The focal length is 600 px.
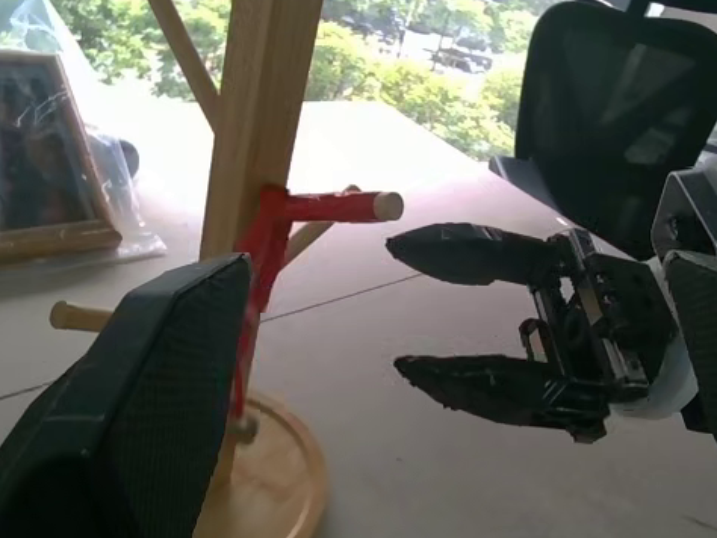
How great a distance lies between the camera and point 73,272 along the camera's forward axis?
1.487 feet

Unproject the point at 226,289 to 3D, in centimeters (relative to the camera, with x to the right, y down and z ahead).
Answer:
(-2.0, 0.3, 9.3)

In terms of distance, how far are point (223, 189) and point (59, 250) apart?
0.278 m

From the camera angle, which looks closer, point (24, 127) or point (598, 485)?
point (598, 485)

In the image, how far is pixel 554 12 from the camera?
1010 mm

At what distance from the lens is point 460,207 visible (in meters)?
0.701

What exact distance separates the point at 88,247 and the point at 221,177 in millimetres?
279

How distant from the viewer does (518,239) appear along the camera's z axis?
260 mm

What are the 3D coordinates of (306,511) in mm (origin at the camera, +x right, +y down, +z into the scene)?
(-26, 122, 306)

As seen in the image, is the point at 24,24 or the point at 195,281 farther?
the point at 24,24

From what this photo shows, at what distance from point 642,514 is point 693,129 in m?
0.857

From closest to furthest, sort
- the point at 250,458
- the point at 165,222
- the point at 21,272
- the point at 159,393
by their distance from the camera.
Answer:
the point at 159,393 → the point at 250,458 → the point at 21,272 → the point at 165,222

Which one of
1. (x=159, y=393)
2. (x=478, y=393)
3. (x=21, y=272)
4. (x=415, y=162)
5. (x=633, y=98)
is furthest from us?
(x=633, y=98)

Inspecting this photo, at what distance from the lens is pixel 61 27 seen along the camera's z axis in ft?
1.663

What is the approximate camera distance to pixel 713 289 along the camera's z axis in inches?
3.36

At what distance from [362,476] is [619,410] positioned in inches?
6.43

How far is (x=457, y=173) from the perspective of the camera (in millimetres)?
794

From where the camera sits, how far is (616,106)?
40.32 inches

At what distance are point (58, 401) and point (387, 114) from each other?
923mm

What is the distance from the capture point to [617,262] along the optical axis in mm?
235

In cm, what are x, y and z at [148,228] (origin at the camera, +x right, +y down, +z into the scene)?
(-17.6, -3.4, 51.7)

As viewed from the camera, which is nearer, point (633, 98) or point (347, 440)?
point (347, 440)
